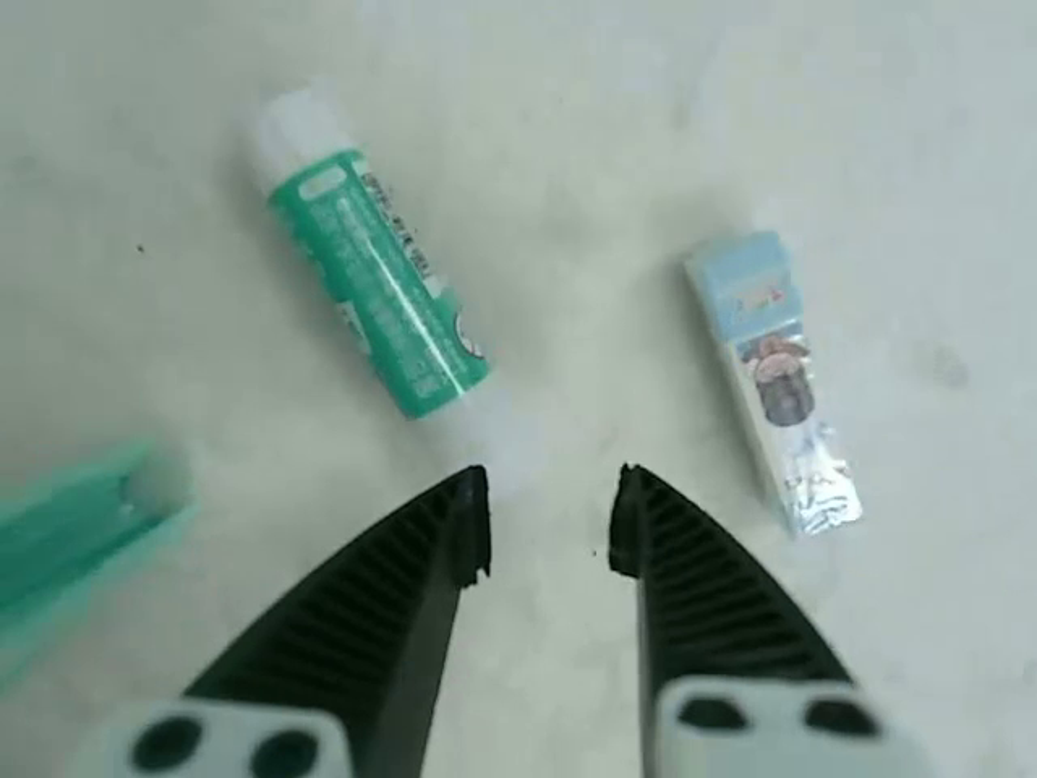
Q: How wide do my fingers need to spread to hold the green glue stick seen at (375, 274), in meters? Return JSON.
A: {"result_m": 0.018}
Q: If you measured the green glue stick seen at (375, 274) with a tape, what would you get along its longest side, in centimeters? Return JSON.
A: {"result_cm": 8.1}
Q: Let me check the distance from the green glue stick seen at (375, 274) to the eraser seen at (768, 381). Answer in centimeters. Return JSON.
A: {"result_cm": 7.3}
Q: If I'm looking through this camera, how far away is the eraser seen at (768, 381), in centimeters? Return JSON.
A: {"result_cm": 13.3}
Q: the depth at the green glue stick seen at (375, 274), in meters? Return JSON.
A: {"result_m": 0.127}
